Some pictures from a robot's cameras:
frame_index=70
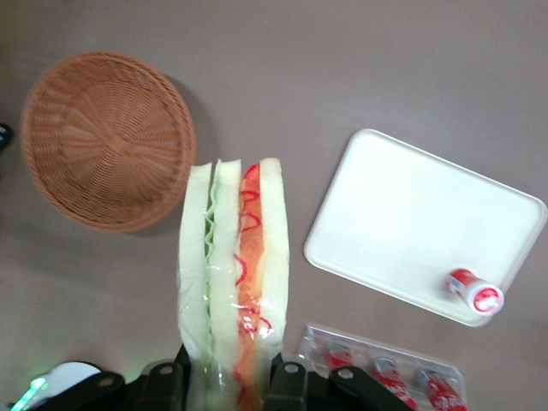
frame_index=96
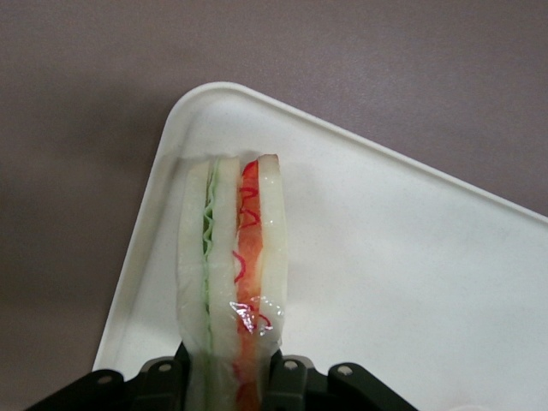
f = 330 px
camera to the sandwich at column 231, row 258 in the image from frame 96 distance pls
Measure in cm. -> 13.5
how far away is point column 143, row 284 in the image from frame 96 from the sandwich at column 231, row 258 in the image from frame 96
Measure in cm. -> 11.5
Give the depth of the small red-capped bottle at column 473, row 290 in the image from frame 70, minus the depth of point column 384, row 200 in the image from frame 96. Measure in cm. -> 33.8
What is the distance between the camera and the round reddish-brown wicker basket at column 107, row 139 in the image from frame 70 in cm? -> 57.8
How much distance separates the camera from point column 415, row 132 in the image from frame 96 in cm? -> 20.3
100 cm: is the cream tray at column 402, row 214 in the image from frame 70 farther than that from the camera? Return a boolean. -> False
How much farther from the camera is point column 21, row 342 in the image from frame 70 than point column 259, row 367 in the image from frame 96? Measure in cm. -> 55.3
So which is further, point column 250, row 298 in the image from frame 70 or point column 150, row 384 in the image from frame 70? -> point column 250, row 298 in the image from frame 70
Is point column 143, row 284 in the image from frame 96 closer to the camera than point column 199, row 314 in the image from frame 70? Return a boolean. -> False
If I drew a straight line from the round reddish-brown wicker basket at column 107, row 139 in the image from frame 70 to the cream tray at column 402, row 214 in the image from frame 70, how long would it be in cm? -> 54.1
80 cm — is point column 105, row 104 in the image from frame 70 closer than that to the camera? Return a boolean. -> True
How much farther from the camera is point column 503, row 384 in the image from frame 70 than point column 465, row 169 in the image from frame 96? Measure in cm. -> 44.4
